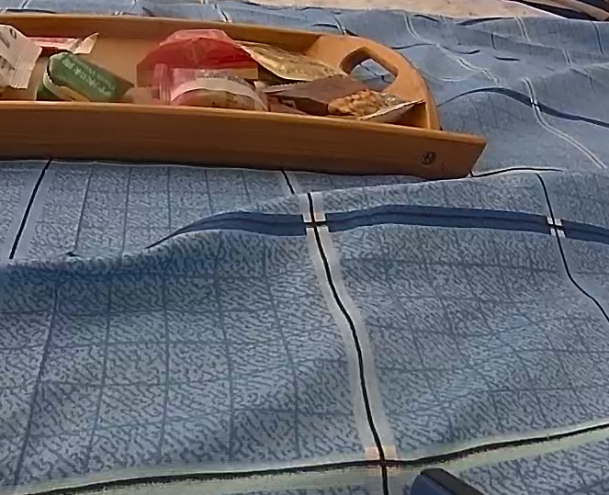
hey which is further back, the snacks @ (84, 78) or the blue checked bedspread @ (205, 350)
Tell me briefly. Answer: Farther: the snacks
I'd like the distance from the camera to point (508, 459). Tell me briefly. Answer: Around 16.5 cm.
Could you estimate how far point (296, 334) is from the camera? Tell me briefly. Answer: Approximately 19.8 cm.
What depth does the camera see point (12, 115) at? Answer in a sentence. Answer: I'd estimate 28.2 cm.
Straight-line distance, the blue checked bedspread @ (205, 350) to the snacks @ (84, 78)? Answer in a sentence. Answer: It's about 20.2 cm.
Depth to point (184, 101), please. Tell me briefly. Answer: Close to 31.9 cm.
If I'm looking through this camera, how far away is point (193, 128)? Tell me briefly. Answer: Roughly 30.5 cm.
